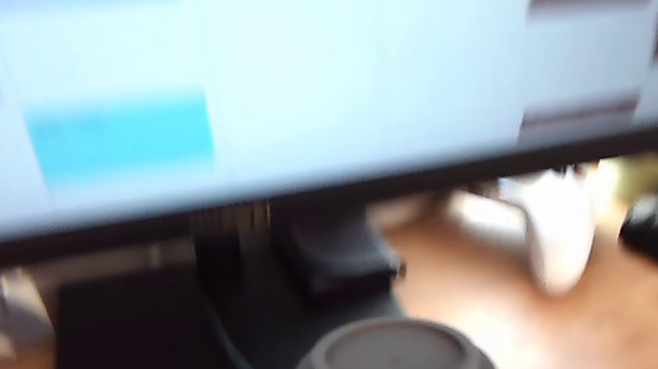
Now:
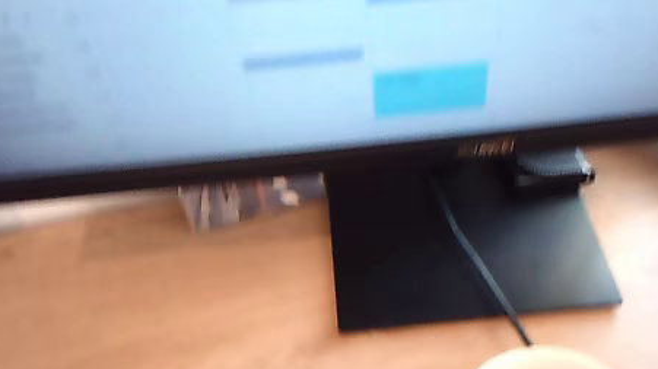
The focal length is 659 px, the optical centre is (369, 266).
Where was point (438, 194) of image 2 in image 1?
[213, 314]
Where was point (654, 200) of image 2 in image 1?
[479, 289]
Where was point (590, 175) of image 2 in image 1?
[400, 269]
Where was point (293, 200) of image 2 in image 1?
[6, 348]
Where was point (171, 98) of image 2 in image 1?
out of view
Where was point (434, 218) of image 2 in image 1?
[208, 344]
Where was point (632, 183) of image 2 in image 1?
[451, 273]
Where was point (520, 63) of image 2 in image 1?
[249, 92]
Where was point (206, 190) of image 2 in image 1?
out of view
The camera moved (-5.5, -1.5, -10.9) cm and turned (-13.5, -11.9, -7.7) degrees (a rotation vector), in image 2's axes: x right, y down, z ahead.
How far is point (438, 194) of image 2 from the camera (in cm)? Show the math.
In image 1: (213, 314)
Lens distortion: small
With the camera's turn undone = (213, 314) rotated by (13.5, 11.9, 7.7) degrees = (357, 146)
Shift in x = 357 - 438 = -81 px
Pixels from centre = 357 - 369 = -12 px
Depth = (focal length * move right - pixels from centre * move ahead) / shift = (659 * (-5.5) - (-12) * (-10.9)) / (-81) = (-3624.5 - 130.8) / (-81) = -3755.3 / (-81) = 46.4 cm
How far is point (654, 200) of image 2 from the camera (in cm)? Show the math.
In image 1: (479, 289)
Lens distortion: small
With the camera's turn undone = (479, 289) rotated by (13.5, 11.9, 7.7) degrees = (637, 154)
Shift in y = 154 - 200 = -46 px
Pixels from centre = 154 - 266 = -112 px
Depth = (focal length * move down - pixels from centre * move ahead) / shift = (659 * (-1.5) - (-112) * (-10.9)) / (-46) = (-988.5 - 1220.8) / (-46) = -2209.3 / (-46) = 48.0 cm
